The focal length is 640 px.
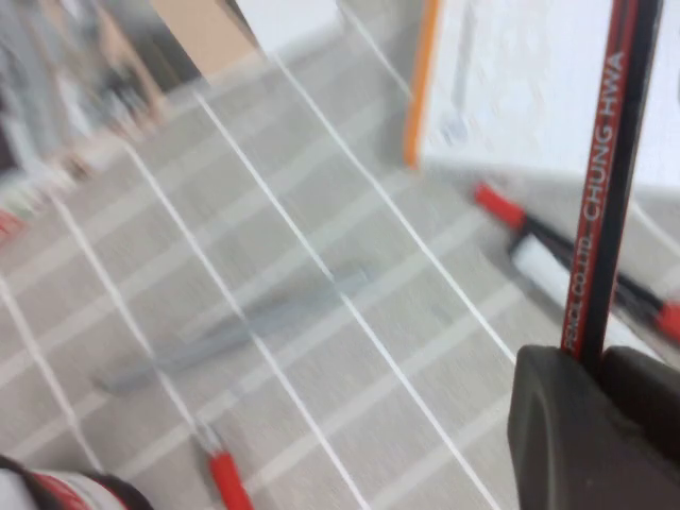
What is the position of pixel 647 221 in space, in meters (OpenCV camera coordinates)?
(0.151, -0.020, 0.313)

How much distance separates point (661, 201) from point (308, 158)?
176 mm

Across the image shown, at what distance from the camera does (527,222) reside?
31.4 cm

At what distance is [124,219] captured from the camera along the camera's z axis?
34.6cm

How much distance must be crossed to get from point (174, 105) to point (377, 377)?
0.174m

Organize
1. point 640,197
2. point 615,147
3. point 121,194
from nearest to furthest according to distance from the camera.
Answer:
point 615,147, point 640,197, point 121,194

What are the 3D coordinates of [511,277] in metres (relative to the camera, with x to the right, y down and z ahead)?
(0.086, 0.007, 0.313)

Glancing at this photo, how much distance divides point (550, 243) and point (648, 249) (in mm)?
46

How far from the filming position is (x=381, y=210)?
331 millimetres

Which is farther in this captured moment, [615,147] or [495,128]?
[495,128]

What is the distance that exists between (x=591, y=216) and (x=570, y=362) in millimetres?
25

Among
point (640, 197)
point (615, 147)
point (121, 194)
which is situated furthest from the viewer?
point (121, 194)

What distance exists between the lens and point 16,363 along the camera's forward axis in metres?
0.329

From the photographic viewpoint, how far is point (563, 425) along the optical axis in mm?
83

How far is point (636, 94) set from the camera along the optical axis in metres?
0.093

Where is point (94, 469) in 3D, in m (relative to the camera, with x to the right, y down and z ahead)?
(-0.113, 0.097, 0.308)

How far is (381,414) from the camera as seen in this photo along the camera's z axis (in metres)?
0.301

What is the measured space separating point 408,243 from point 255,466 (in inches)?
5.13

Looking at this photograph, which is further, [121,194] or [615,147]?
[121,194]

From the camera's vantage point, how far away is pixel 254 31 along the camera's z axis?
34.0cm

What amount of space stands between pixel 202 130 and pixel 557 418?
30.4cm

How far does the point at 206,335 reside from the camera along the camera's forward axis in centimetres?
32.1
